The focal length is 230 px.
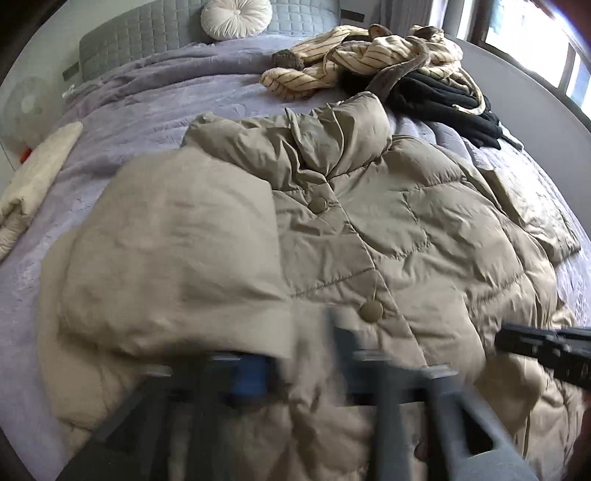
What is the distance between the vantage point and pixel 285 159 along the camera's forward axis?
0.703ft

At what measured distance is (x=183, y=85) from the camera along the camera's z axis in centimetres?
56.1

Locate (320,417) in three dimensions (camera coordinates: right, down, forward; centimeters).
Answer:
(1.4, 9.4, 9.6)

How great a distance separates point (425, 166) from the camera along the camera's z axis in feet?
0.70

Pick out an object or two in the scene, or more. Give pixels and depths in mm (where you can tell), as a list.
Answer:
- grey quilted headboard (146,39)
- lilac bedspread (154,110): 440 mm
- cream folded cloth (38,177)
- round white cushion (235,15)
- window (535,39)
- large beige puffer coat (388,230)

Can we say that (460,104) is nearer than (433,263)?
No

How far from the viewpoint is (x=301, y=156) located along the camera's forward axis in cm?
22.3

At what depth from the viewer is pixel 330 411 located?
9.8cm

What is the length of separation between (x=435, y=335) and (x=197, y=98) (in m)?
0.64

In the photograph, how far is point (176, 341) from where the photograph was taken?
91mm

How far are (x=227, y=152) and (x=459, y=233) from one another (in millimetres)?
229

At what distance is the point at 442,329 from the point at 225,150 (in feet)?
0.77

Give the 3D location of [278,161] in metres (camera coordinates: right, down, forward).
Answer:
(-0.017, -0.076, 0.212)

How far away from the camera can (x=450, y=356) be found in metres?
0.12

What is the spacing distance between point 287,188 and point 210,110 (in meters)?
0.33

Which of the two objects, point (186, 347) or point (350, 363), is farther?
point (186, 347)

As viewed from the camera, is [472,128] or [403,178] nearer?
[403,178]

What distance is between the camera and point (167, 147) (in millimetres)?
297
